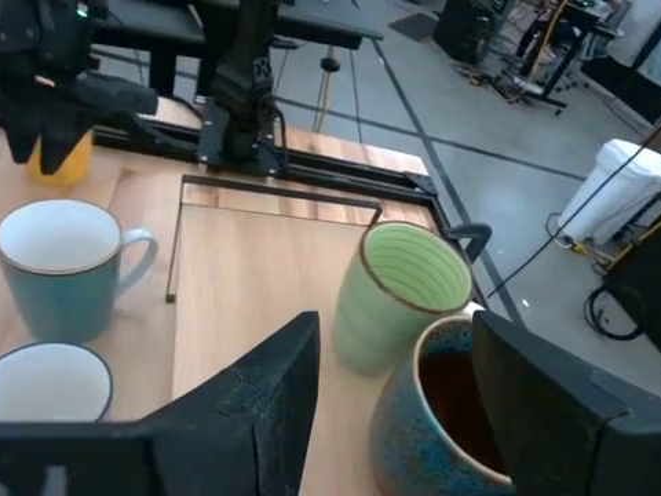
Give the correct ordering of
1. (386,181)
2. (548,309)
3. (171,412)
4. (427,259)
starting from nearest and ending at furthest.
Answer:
(171,412), (427,259), (386,181), (548,309)

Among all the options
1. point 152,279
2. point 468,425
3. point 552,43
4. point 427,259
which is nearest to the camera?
point 468,425

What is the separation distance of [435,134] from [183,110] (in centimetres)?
275.4

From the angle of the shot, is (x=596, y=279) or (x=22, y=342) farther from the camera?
(x=596, y=279)

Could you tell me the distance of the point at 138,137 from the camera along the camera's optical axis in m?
0.685

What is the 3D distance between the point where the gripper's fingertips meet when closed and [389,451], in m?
0.178

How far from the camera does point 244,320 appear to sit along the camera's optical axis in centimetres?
36.0

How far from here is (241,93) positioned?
0.648 meters

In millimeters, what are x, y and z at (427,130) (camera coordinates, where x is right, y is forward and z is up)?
(722, 3289, 872)

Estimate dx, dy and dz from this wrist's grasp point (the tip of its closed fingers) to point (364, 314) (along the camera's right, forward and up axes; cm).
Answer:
(0.6, 19.8, -2.6)

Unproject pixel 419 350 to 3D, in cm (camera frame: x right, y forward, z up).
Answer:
(5.0, 25.1, -5.8)

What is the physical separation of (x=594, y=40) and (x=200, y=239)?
552.9cm

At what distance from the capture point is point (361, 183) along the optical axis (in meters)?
0.815

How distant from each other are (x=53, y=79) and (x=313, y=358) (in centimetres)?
38.7

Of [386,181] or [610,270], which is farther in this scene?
[610,270]

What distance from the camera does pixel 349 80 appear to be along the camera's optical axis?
350.9cm

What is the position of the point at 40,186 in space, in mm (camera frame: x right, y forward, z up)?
(-366, 590, 78)

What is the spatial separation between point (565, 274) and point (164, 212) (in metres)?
2.430

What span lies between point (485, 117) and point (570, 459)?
419.8 centimetres

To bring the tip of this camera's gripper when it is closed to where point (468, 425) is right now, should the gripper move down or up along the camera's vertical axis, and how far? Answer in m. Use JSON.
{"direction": "down", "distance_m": 0.104}

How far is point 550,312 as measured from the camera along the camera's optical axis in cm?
218.0

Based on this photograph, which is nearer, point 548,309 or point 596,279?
point 548,309

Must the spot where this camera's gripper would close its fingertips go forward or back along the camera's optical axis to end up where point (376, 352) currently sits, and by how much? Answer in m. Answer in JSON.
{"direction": "forward", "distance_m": 0.214}

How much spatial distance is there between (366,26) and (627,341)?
6.766 feet

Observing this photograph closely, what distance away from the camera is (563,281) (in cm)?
241.5

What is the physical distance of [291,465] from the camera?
0.078m

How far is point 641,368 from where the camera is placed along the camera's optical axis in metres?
2.066
